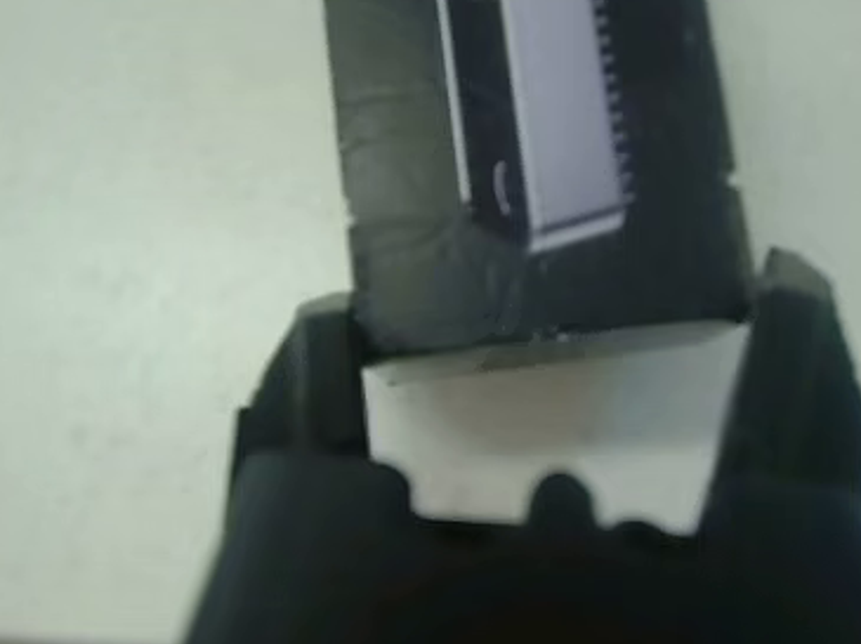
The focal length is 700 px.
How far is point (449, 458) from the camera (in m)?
0.14
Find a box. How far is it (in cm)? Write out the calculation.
Position in the image: (543, 206)
Endpoints: (334, 77), (710, 40)
Apparent size = √((710 - 334)² + (77 - 40)²) = 378 px
Real size ≈ 5.8 cm
Distance from the camera = focal length · real size / apparent size = 700 · 5.8 / 378 = 10.7 cm
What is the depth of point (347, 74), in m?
0.11
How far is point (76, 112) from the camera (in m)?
0.15
